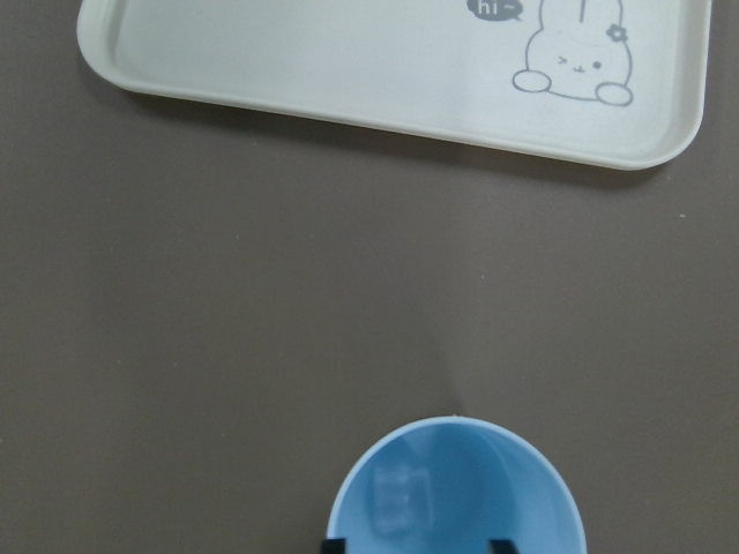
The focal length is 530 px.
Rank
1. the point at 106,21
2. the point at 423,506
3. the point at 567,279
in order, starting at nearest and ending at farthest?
the point at 423,506 < the point at 567,279 < the point at 106,21

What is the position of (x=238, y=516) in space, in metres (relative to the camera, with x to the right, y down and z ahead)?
(-0.059, 0.107, 0.236)

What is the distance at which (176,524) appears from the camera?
0.774 ft

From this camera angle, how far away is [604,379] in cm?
24.4

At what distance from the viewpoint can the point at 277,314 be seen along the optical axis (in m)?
0.250

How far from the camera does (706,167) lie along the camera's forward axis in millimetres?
259

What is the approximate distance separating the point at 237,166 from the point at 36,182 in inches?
3.91

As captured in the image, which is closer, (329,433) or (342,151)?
(329,433)

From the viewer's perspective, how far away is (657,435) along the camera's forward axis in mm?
239

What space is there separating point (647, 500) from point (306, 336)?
0.552ft

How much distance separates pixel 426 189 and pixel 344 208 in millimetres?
41

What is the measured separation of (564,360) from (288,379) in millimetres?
127

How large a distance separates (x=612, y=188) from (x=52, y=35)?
29.3 cm

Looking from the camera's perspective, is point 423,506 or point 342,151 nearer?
point 423,506

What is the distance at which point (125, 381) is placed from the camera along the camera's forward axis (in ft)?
0.808

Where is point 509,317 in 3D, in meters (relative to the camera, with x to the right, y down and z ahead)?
(0.065, 0.020, 0.249)

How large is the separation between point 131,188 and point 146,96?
0.049m

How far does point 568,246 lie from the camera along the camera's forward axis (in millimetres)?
253

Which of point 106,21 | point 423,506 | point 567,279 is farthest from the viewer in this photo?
point 106,21

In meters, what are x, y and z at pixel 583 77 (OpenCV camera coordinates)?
(0.106, -0.098, 0.265)

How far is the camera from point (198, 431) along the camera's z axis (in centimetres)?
24.2

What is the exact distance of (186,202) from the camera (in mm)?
259

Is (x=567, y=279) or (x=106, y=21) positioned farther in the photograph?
(x=106, y=21)
